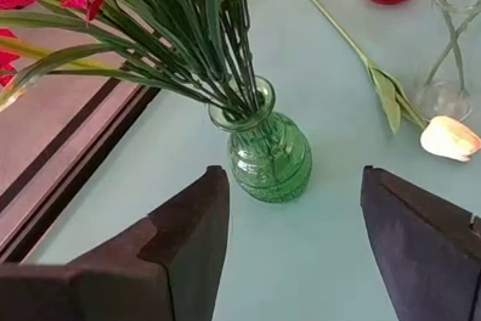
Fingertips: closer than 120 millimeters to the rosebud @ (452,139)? No.
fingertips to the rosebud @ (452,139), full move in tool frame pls Right 154 millimeters / down 81 millimeters / forward 217 millimeters.
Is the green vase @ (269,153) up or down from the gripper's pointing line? Down.
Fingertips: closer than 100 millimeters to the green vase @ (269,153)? No.
